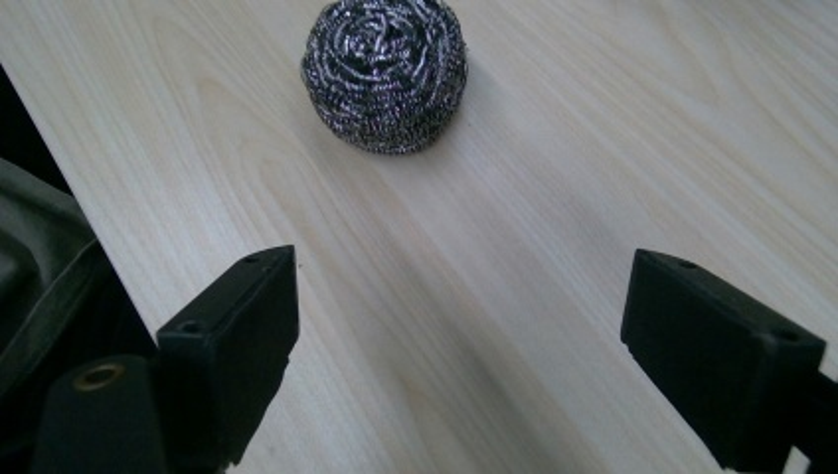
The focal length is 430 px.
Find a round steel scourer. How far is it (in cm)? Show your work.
Pixel: (386, 70)
Opposite edges: (303, 77), (465, 77)
Size in pixels = 465 − 303 = 162 px
True size ≈ 5.8 cm
Distance = focal length × true size / size in pixels = 430 × 5.8 / 162 = 15.4 cm
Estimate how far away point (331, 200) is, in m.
0.174
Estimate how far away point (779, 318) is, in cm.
6.7
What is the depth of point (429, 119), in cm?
15.5
